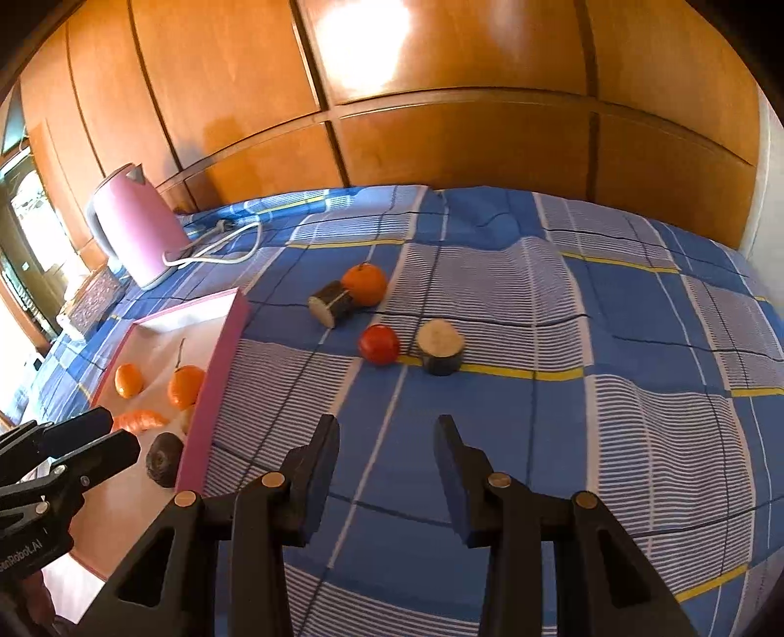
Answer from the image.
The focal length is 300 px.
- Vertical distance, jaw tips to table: 2.1 in
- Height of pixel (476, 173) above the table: 1.5 in
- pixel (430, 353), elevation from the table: 0.7 in
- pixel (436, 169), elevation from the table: 1.7 in
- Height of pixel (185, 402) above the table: 1.0 in
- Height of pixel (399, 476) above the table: 0.0 in
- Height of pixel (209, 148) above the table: 7.1 in
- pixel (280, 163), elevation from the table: 3.8 in
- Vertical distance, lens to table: 6.8 in
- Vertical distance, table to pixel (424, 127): 4.5 in
